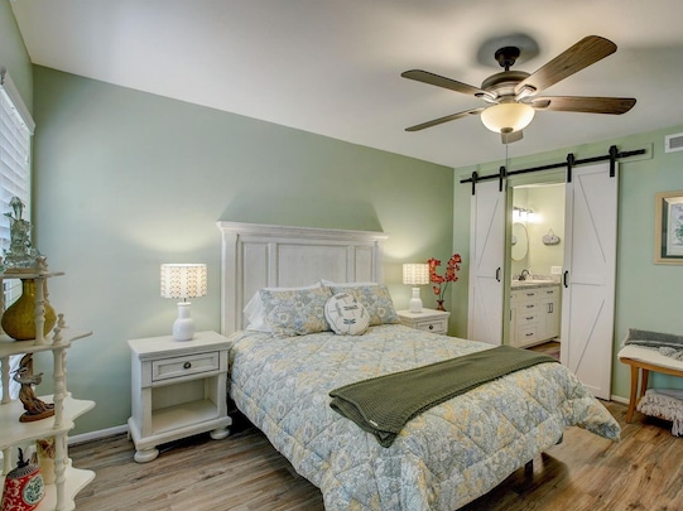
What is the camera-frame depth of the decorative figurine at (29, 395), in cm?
142.4
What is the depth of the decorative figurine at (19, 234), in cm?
142.5
